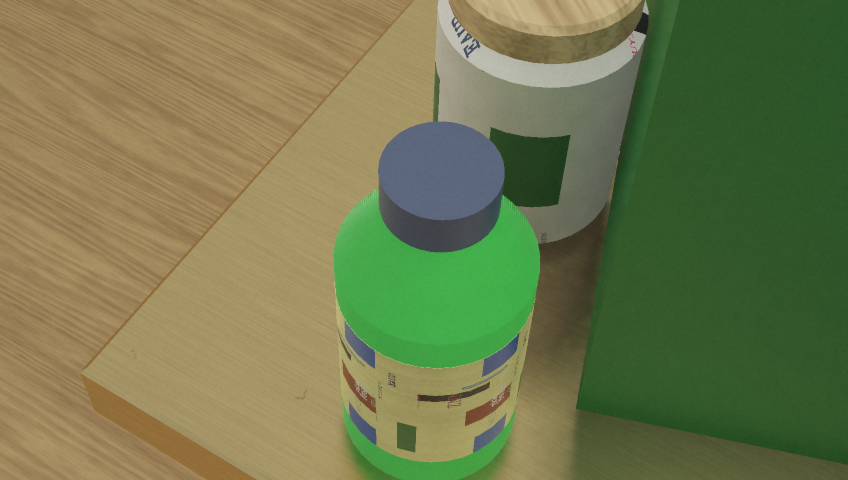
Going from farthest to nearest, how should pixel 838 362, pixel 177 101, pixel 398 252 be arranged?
pixel 177 101 > pixel 838 362 > pixel 398 252

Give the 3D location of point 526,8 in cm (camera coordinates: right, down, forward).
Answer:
(2.8, -6.4, 35.1)

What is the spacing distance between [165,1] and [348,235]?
60.51 inches

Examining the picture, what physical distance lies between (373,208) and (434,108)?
10.3 cm

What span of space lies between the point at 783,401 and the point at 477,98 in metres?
0.125

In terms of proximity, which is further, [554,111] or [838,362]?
[554,111]

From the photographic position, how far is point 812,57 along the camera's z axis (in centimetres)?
25.8

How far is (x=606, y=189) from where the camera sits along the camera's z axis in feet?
1.392

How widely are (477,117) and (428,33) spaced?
116 millimetres

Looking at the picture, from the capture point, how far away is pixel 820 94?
26.6 centimetres

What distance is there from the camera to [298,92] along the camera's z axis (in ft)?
5.544

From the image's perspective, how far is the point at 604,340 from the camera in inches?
14.18

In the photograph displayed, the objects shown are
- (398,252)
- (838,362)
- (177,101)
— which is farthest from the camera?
(177,101)

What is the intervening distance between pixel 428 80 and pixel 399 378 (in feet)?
0.568

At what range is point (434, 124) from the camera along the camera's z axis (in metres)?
0.308

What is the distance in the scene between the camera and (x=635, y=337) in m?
0.356

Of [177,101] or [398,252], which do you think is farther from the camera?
[177,101]

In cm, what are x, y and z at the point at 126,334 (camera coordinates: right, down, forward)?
(-9.6, 3.0, 40.7)

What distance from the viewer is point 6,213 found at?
61.53 inches

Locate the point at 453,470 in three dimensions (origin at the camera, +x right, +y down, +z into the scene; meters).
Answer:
(0.009, 0.068, 0.374)

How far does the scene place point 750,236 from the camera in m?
0.309

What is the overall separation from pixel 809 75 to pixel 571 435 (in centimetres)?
16.2
